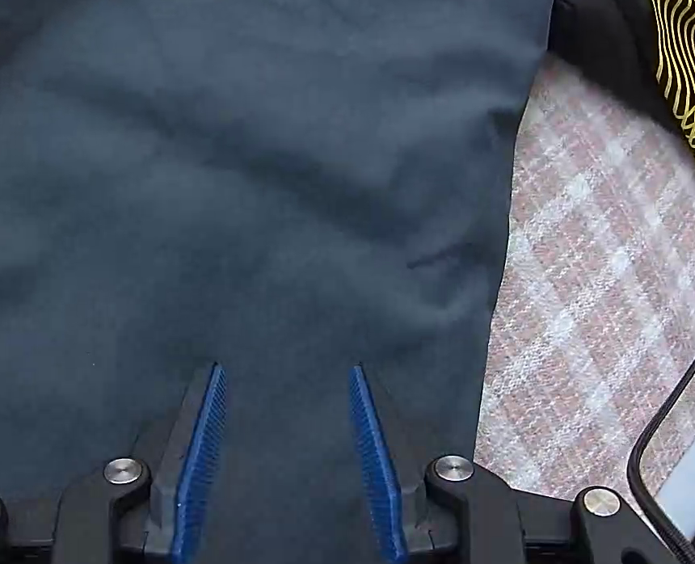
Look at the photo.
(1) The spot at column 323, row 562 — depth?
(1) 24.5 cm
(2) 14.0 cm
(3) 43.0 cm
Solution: 2
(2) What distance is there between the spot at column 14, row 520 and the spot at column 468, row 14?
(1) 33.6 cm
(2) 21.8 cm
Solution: 2
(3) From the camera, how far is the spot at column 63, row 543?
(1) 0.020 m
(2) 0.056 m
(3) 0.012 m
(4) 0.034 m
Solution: 2
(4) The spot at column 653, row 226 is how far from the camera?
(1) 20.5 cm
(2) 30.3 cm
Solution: 1
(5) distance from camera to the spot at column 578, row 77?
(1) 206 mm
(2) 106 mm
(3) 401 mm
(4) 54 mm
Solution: 1
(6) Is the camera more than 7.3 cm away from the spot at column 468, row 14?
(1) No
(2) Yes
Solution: 2
